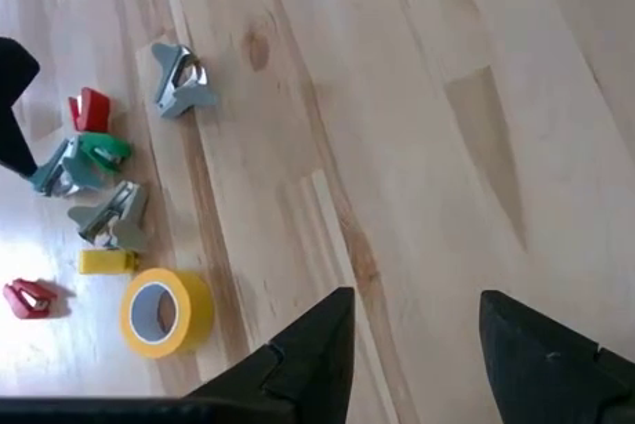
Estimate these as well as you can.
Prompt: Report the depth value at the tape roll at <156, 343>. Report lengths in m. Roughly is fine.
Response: From where the picture was taken, the tape roll at <156, 343> is about 0.30 m away.

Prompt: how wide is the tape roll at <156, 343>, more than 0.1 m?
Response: no

